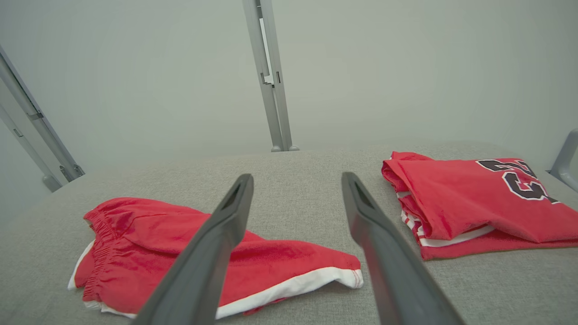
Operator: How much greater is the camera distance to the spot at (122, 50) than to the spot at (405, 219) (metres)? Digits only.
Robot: 0.463
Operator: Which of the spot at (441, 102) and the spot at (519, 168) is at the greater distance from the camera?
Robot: spot at (441, 102)
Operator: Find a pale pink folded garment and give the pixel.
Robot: No pale pink folded garment in view.
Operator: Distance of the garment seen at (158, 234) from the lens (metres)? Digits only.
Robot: 0.275
